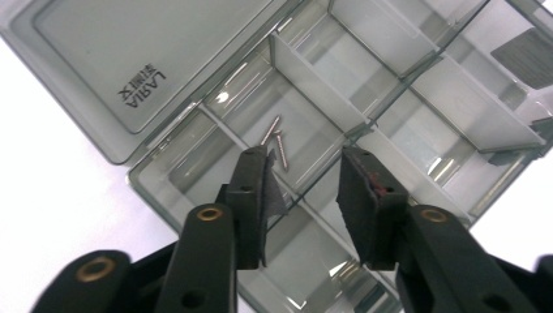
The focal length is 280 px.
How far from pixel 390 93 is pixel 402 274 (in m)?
0.126

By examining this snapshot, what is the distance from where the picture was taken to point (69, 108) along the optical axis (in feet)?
0.522

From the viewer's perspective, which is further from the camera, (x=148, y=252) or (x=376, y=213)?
(x=148, y=252)

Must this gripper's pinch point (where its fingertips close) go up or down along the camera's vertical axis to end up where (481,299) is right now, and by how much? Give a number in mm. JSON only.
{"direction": "down", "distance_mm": 17}

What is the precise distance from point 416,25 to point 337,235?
138mm

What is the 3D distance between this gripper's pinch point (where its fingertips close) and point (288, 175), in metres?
0.056

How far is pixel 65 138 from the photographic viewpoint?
17.3cm

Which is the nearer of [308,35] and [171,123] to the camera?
[171,123]

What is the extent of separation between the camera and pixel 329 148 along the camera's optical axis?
0.557 feet

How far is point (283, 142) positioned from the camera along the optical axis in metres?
0.170

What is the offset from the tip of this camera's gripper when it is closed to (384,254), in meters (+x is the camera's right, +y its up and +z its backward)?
(0.019, -0.021, 0.034)

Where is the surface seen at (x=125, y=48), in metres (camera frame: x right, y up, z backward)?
(-0.090, 0.065, -0.169)

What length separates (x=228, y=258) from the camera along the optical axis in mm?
57

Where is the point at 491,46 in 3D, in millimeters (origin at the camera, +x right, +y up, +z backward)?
(126, 64, -163)

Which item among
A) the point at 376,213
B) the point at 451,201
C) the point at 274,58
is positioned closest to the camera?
the point at 376,213

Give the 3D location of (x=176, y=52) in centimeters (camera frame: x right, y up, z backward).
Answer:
(-5.8, 6.0, -16.4)

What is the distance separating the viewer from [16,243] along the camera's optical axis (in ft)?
0.553

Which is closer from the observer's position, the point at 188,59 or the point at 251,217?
the point at 251,217

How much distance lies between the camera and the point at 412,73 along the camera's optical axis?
15.5 centimetres

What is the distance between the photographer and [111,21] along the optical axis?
0.174 m

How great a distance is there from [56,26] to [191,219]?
0.599ft

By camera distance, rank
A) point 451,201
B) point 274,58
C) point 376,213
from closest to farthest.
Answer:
point 376,213, point 451,201, point 274,58

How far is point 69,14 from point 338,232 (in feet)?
0.695

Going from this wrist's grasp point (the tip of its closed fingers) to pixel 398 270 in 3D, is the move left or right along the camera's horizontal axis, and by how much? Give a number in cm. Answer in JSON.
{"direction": "right", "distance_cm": 2.1}

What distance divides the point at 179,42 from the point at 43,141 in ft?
0.343

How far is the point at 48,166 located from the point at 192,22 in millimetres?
125

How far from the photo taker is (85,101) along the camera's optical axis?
0.523ft
